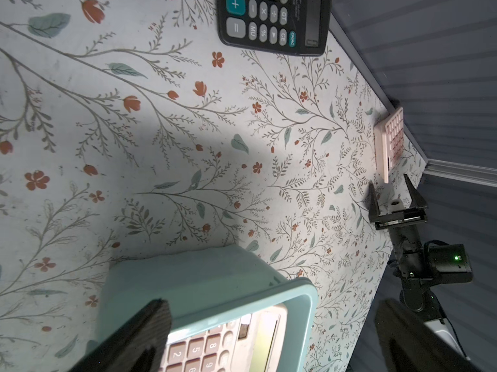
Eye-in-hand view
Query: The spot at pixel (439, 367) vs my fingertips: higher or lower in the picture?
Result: lower
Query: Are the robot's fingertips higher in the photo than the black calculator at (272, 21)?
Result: nope
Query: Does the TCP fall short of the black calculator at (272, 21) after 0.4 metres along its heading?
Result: nope
